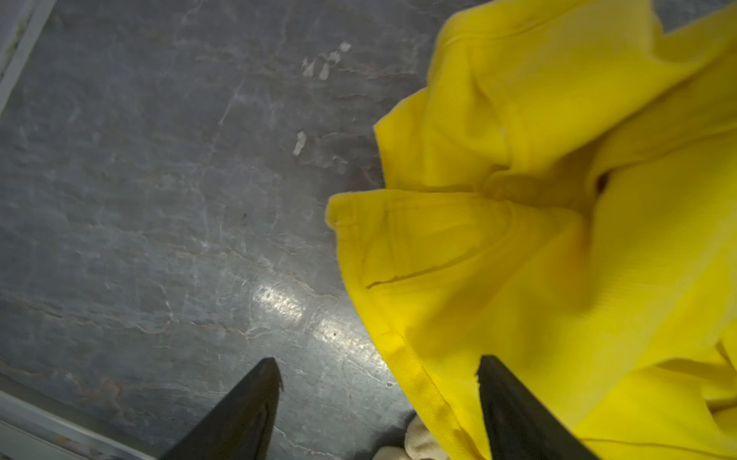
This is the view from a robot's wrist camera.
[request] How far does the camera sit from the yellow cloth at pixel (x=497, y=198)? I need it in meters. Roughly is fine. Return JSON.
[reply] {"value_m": 0.15}
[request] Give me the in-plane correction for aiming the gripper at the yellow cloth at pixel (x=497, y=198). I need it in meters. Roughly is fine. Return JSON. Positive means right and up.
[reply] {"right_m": 0.07, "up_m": 0.03}
